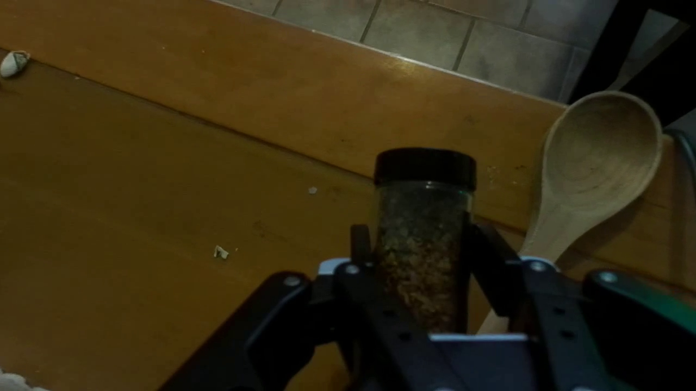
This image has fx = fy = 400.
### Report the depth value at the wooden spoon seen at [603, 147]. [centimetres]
21.5 centimetres.

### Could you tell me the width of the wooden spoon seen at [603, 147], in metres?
0.051 metres.

